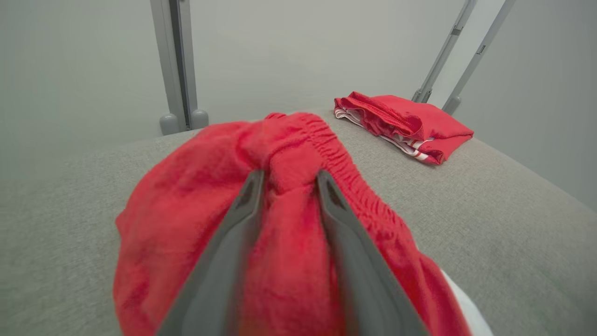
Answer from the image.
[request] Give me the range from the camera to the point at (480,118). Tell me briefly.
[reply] I'd estimate 951 mm.
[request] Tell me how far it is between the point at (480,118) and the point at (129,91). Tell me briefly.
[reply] They're about 1224 mm apart.
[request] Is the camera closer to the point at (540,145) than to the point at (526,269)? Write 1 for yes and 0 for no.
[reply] 0
